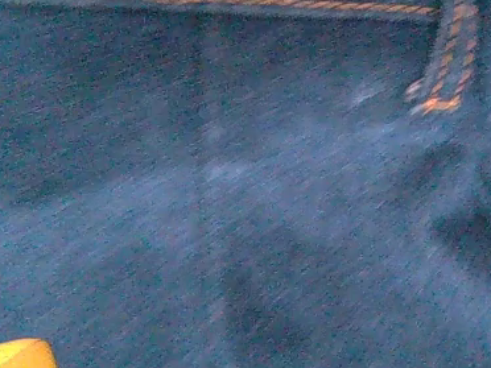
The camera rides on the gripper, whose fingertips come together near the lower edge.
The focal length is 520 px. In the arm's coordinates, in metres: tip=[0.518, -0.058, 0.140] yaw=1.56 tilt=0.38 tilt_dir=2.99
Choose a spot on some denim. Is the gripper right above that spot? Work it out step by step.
Denim: at (283, 275)
Spot straight below the gripper: (291, 255)
Gap right in the image ~ -0.003 m
Gap up in the image ~ -0.007 m
Image right, in the arm's axes = (cos(yaw), sin(yaw)) = (cos(1.56), sin(1.56)) = (0.011, 1.000)
Image up, in the arm's axes = (-sin(yaw), cos(yaw)) = (-1.000, 0.011)
Move = gap right * image right + gap up * image up = -0.003 * (0.011, 1.000) + (-0.007) * (-1.000, 0.011) = (0.007, -0.003) m
Goal = tip + move = (0.518, -0.058) + (0.007, -0.003) = (0.525, -0.061) m
Length of the move = sqrt(0.007**2 + (-0.003)**2) = 0.008 m
Lined up (within 0.02 m)? 0.008 < 0.02, so yes
